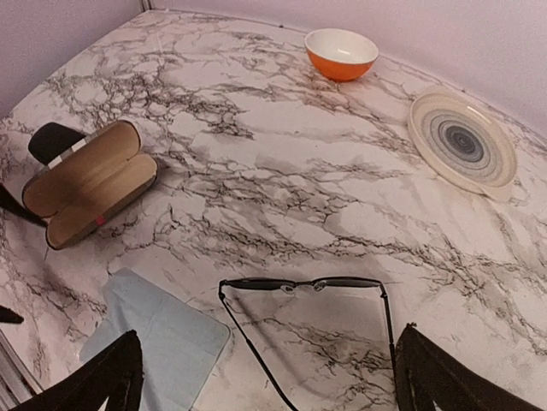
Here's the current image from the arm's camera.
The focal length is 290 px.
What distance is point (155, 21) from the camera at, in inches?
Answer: 24 inches, roughly.
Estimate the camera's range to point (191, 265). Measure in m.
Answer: Somewhere near 0.28 meters.
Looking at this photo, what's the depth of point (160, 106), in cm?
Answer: Roughly 41 centimeters.
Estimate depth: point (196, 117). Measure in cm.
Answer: 39 centimeters.
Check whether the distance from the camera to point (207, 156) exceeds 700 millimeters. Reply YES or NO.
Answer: NO
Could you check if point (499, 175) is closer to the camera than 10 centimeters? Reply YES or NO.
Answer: NO
